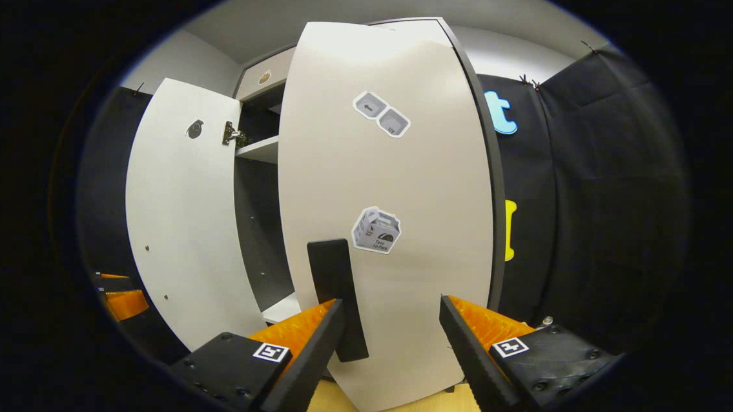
### checking depth order, the surface at <481, 206> or the surface at <219, 225> nearer the camera? Answer in JSON.
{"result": "surface at <481, 206>"}

### Where along the depth axis is the surface at <252, 224>, counting from the camera? Answer in cm. Answer in JSON.
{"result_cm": 44.5}

### Please report the distance between the lens and the surface at <413, 148>. Answer in cm. Answer in JSON.
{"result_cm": 24.0}

### Is the surface at <254, 331> or the surface at <473, 290> the nearer one? Answer in JSON.
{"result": "surface at <473, 290>"}

### Give me the depth of the surface at <557, 163>. Answer in cm. Answer in JSON.
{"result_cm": 70.3}

